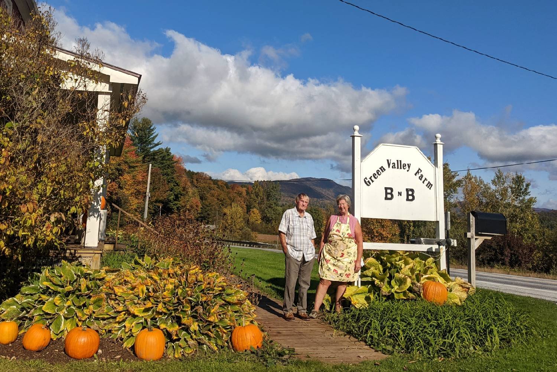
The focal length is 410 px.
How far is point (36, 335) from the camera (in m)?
4.129
